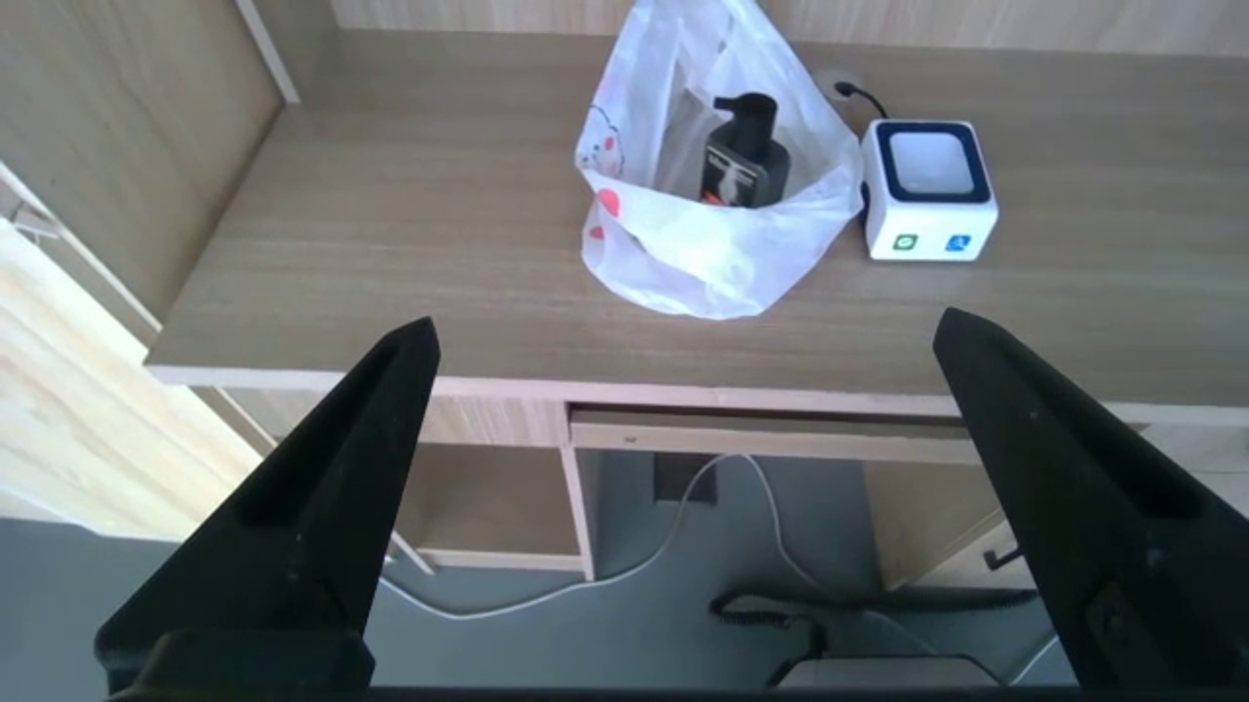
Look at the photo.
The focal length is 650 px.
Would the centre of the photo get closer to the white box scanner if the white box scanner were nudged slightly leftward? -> Yes
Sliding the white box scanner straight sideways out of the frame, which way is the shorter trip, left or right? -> Right
